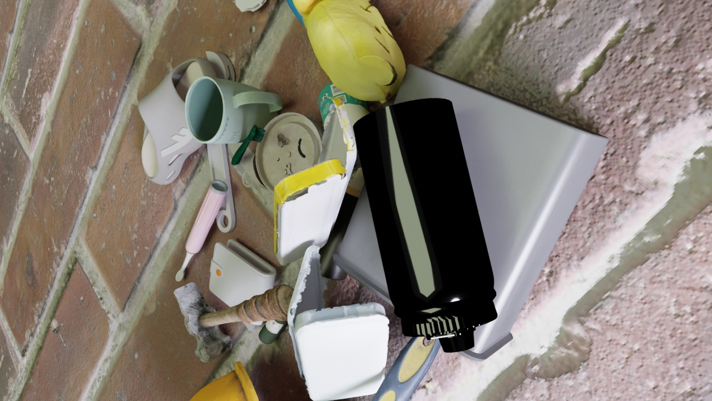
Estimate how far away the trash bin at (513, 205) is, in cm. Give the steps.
Edges: (556, 119), (464, 355)
Physical span across the view ≈ 24.9 cm
Span in pixels = √((556 - 464)² + (355 - 119)²) = 253 px
Focal length ≈ 510 px
Depth = focal length · physical span / span in pixels = 510 · 24.9 / 253 = 50.2 cm
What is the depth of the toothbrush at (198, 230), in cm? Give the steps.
Edges: (222, 181), (178, 281)
Physical span across the view ≈ 17.4 cm
Span in pixels = √((222 - 178)² + (281 - 181)²) = 109 px
Depth = focal length · physical span / span in pixels = 510 · 17.4 / 109 = 81.4 cm
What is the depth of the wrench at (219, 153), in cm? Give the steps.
Edges: (220, 53), (220, 230)
Physical span across the view ≈ 26.9 cm
Span in pixels = 230 - 53 = 177 px
Depth = focal length · physical span / span in pixels = 510 · 26.9 / 177 = 77.5 cm
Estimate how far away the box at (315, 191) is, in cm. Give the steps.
Edges: (344, 104), (281, 264)
Physical span across the view ≈ 17.0 cm
Span in pixels = √((344 - 281)² + (264 - 104)²) = 172 px
Depth = focal length · physical span / span in pixels = 510 · 17.0 / 172 = 50.4 cm
